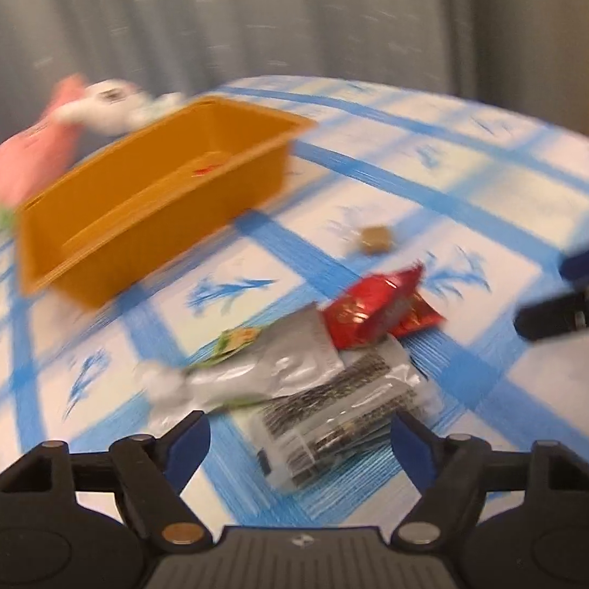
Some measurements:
Prompt: What's the distance between the smaller red candy wrapper located at [376, 303] and the orange tray located at [128, 231]?
Response: Close to 192 mm.

Prompt: I need the length of the smaller red candy wrapper located at [376, 303].
Response: About 59 mm, I think.

Prompt: Judging by the image, how wide do you think the smaller red candy wrapper located at [376, 303] is?
Response: It's about 28 mm across.

Prompt: Which one is closer to the lens, the smaller red candy wrapper located at [376, 303] or the orange tray located at [128, 231], in this image?
Response: Should be the smaller red candy wrapper.

